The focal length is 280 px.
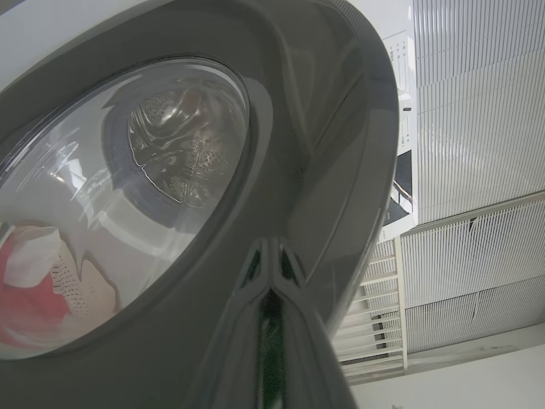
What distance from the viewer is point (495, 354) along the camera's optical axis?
2.198 meters

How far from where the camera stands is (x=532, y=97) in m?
1.294

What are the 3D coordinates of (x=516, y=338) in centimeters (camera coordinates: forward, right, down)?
(223.3, 203.2, 112.2)

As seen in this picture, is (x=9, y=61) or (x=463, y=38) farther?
(x=463, y=38)

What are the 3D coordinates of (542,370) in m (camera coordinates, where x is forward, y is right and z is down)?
(1.955, 2.005, 1.233)

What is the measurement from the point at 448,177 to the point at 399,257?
53.4cm

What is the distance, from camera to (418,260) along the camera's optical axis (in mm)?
1860

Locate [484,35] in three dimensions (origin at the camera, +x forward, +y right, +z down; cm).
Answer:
(114.6, 93.0, -74.0)

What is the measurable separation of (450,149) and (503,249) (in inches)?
36.33

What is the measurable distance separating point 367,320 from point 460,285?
740 mm

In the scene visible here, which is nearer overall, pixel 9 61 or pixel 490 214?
pixel 9 61

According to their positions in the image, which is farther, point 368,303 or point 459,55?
point 368,303

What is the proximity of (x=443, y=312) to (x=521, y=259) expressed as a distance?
0.666 m

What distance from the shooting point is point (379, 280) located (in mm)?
1775

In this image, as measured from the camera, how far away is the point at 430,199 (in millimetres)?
1621

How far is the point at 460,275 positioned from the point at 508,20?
1.582 meters

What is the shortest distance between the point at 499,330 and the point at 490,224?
1.260m

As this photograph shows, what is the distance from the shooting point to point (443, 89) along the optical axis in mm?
1283

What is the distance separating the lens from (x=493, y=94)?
1286 mm

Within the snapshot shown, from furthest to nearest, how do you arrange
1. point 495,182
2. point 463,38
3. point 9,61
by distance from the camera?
1. point 495,182
2. point 463,38
3. point 9,61

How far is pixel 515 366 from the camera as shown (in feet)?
6.690

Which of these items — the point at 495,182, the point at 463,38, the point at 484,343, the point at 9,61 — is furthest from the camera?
the point at 484,343

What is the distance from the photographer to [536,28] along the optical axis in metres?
1.131
